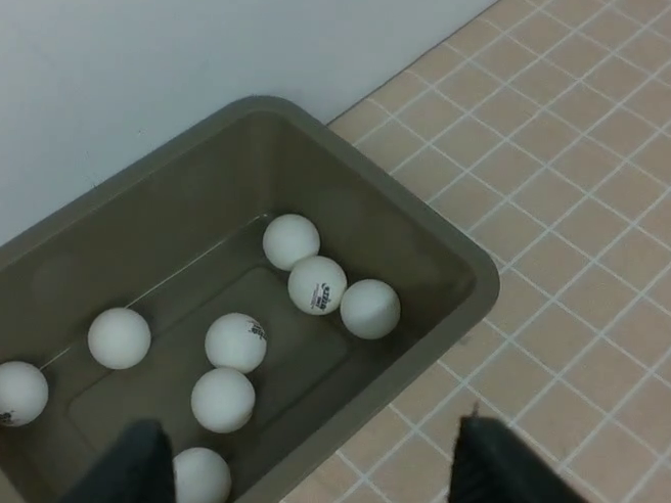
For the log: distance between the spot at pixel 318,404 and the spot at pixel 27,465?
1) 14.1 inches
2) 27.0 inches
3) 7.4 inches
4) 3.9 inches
3) 7.4 inches
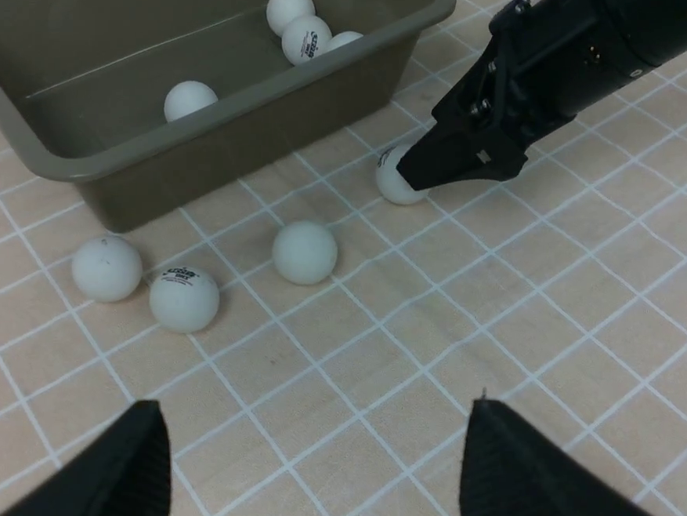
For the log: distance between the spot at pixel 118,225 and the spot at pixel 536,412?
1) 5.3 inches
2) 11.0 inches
2) 11.0 inches
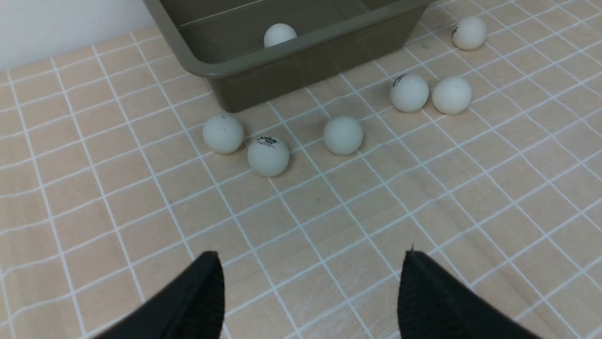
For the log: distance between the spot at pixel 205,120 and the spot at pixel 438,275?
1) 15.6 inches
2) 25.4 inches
1) 15.6 inches
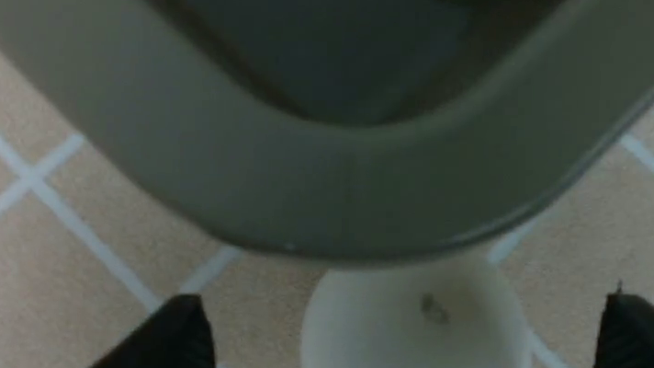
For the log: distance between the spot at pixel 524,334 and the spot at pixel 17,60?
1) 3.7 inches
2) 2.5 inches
1) 3.7 inches
